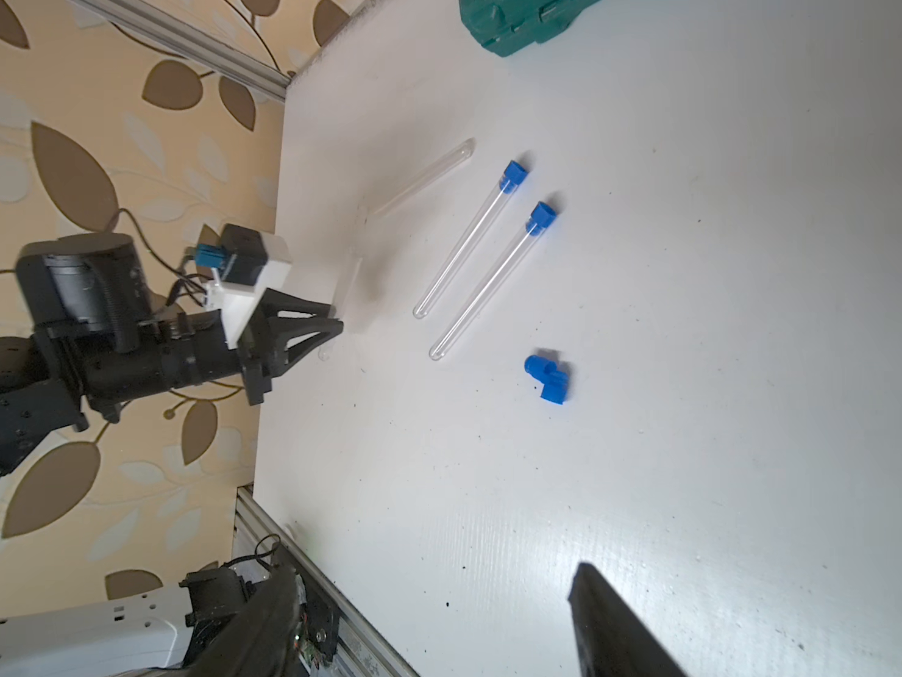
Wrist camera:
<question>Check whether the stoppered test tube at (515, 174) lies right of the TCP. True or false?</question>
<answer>true</answer>
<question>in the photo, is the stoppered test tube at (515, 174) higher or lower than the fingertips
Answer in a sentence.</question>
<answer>In the photo, the stoppered test tube at (515, 174) appears higher than the fingertips.</answer>
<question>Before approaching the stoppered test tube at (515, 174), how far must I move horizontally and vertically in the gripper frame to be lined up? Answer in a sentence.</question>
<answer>It's 0.068 m to the right and 0.065 m up.</answer>
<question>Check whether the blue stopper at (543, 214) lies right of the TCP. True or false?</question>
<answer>true</answer>
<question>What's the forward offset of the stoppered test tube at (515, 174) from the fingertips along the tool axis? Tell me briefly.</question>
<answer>0.289 m from the fingertips.</answer>
